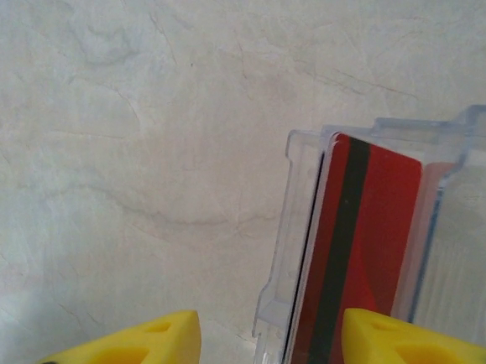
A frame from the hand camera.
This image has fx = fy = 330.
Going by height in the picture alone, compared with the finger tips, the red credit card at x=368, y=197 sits higher.
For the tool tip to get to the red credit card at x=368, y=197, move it 32 mm right, 26 mm up and 29 mm forward.
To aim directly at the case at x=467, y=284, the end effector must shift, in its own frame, down.
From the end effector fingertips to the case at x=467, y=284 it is 116 mm.
